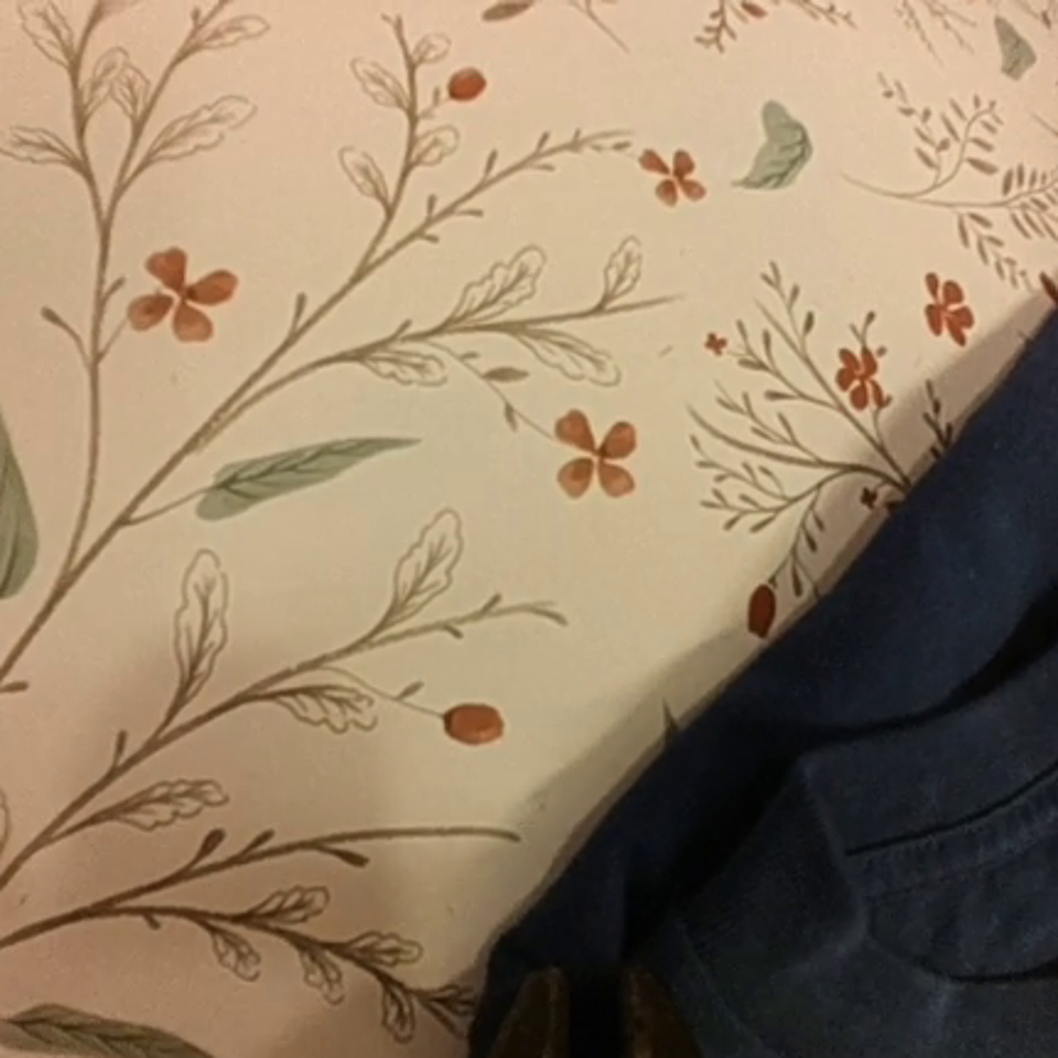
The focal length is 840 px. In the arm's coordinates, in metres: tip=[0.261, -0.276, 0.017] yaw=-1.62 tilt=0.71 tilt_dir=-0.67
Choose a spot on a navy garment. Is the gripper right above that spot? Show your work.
Navy garment: pixel (980, 877)
Spot straight below the gripper: (587, 993)
Gap right in the image ~ 0.067 m
Gap up in the image ~ 0.006 m
Image right, in the arm's axes = (cos(yaw), sin(yaw)) = (cos(-1.62), sin(-1.62)) = (-0.049, -0.999)
Image up, in the arm's axes = (-sin(yaw), cos(yaw)) = (0.999, -0.049)
Move = gap right * image right + gap up * image up = 0.067 * (-0.049, -0.999) + 0.006 * (0.999, -0.049) = (0.003, -0.067) m
Goal = tip + move = (0.261, -0.276) + (0.003, -0.067) = (0.264, -0.343) m
Length of the move = sqrt(0.003**2 + (-0.067)**2) = 0.067 m
Lined up (within 0.02 m)? 0.067 >= 0.02, so no
